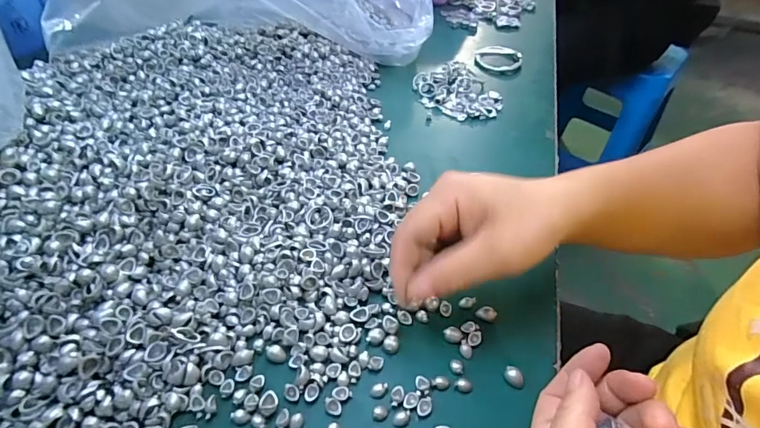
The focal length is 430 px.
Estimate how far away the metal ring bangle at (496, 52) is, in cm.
56.3
